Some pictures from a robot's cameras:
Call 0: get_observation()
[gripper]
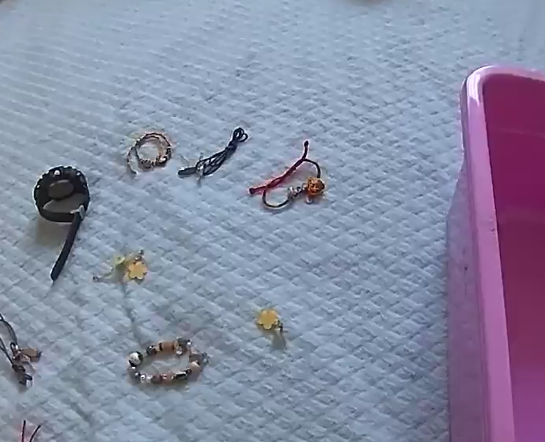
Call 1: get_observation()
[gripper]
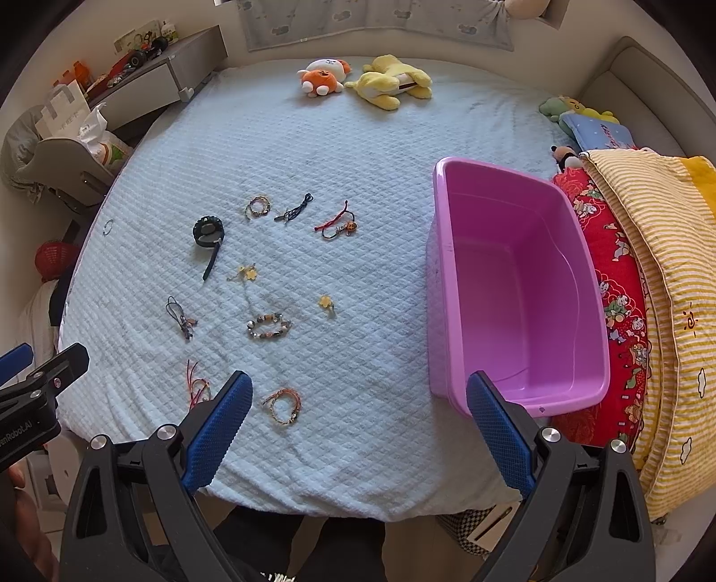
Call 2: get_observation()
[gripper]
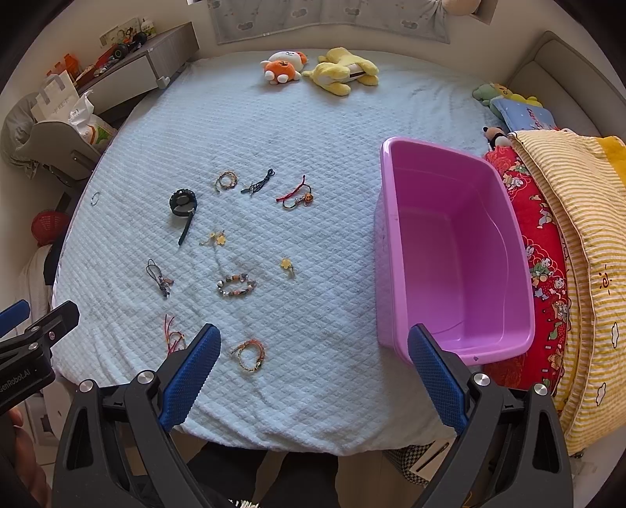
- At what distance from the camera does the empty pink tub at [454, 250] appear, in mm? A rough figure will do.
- 485 mm
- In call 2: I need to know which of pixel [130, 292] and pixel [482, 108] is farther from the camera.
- pixel [482, 108]
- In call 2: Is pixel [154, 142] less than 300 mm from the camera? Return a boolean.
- false
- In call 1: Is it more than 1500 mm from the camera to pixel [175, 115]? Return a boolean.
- false
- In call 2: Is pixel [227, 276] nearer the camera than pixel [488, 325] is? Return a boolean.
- false
